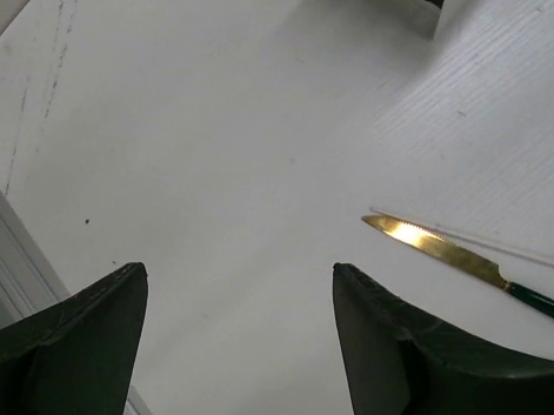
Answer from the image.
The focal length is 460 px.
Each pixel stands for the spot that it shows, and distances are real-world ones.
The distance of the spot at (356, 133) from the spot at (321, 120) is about 31 millimetres.
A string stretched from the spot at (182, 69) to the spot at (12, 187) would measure 215 millimetres.
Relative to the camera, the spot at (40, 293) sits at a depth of 460 millimetres.
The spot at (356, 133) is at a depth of 373 millimetres.
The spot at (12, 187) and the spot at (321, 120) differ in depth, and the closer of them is the spot at (321, 120).
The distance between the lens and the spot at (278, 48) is 389 millimetres.
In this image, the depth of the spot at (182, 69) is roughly 409 millimetres.
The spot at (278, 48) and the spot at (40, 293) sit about 338 millimetres from each other.
